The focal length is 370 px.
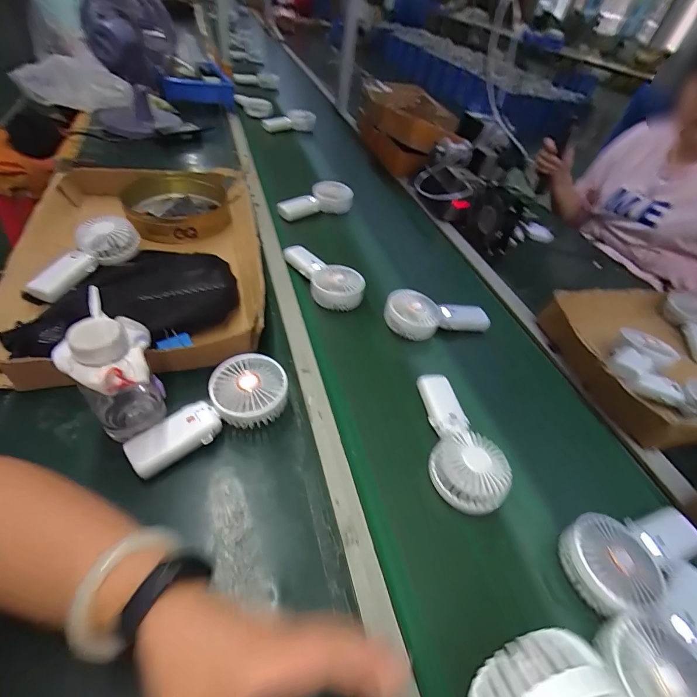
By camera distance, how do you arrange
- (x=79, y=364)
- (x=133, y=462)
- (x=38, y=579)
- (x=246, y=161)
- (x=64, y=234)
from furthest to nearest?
(x=246, y=161)
(x=64, y=234)
(x=133, y=462)
(x=79, y=364)
(x=38, y=579)

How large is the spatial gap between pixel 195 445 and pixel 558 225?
116.1cm

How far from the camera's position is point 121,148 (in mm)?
867

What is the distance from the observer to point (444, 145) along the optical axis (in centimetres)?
96.1

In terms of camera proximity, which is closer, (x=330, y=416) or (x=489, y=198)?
(x=330, y=416)

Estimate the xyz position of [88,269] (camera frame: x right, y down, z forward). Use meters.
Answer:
(-0.383, -0.116, 0.546)

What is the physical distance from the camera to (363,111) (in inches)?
47.26

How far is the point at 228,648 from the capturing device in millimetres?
215

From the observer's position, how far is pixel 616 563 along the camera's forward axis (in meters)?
0.368

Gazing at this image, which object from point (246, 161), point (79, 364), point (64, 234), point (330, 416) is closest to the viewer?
point (79, 364)

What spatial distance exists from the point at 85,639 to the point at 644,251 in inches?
49.70

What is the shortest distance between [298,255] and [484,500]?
0.490m

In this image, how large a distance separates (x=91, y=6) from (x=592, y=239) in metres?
1.344

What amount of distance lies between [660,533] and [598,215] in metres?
0.954

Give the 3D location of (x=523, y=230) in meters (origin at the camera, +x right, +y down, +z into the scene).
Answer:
(0.439, -0.296, 0.930)

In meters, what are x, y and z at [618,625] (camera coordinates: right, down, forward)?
(0.245, 0.250, 0.335)

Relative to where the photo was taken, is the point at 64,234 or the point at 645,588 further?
the point at 64,234

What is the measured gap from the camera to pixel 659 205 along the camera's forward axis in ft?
3.005

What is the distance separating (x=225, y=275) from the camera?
563 mm

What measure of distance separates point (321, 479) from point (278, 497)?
5.4 cm

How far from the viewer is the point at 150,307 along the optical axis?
1.596 feet

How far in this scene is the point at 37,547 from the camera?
258 millimetres

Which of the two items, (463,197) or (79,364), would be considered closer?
(79,364)
